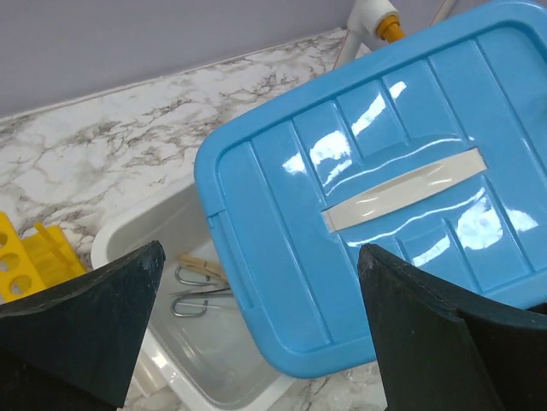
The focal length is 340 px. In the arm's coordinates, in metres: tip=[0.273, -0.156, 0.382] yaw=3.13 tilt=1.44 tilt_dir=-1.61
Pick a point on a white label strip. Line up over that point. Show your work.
White label strip: at (432, 179)
Spot straight below the gripper: (213, 363)
Gap right in the image ≈ 0.147 m
Gap up in the image ≈ 0.100 m
Image right, in the arm's axes = (cos(yaw), sin(yaw)) = (cos(3.13), sin(3.13)) = (-1.000, 0.012)
Image up, in the arm's axes = (-sin(yaw), cos(yaw)) = (-0.012, -1.000)
Move = gap right · image right + gap up · image up = 0.147 · (-1.000, 0.012) + 0.100 · (-0.012, -1.000) = (-0.148, -0.098) m
New position = tip + move = (0.273, -0.156) + (-0.148, -0.098) = (0.125, -0.254) m
Length of the move = √((-0.148)² + (-0.098)²) = 0.178 m
Lined up already (within 0.02 m)? 0.178 ≥ 0.02, so no
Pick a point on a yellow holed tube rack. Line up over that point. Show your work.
Yellow holed tube rack: at (23, 277)
Spot straight below the gripper: (213, 363)
Gap right in the image ≈ -0.224 m
Gap up in the image ≈ 0.069 m
Image right, in the arm's axes = (cos(yaw), sin(yaw)) = (cos(3.13), sin(3.13)) = (-1.000, 0.012)
Image up, in the arm's axes = (-sin(yaw), cos(yaw)) = (-0.012, -1.000)
Move = gap right · image right + gap up · image up = -0.224 · (-1.000, 0.012) + 0.069 · (-0.012, -1.000) = (0.223, -0.072) m
New position = tip + move = (0.273, -0.156) + (0.223, -0.072) = (0.496, -0.228) m
Length of the move = √(0.223² + (-0.072)²) = 0.234 m
Lined up already (within 0.02 m)? 0.234 ≥ 0.02, so no
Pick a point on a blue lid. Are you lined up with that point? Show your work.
Blue lid: at (460, 86)
Spot straight below the gripper: (213, 363)
Gap right in the image ≈ 0.165 m
Gap up in the image ≈ 0.169 m
Image right, in the arm's axes = (cos(yaw), sin(yaw)) = (cos(3.13), sin(3.13)) = (-1.000, 0.012)
Image up, in the arm's axes = (-sin(yaw), cos(yaw)) = (-0.012, -1.000)
Move = gap right · image right + gap up · image up = 0.165 · (-1.000, 0.012) + 0.169 · (-0.012, -1.000) = (-0.167, -0.167) m
New position = tip + move = (0.273, -0.156) + (-0.167, -0.167) = (0.106, -0.323) m
Length of the move = √((-0.167)² + (-0.167)²) = 0.236 m
Lined up (within 0.02 m)? 0.236 ≥ 0.02, so no
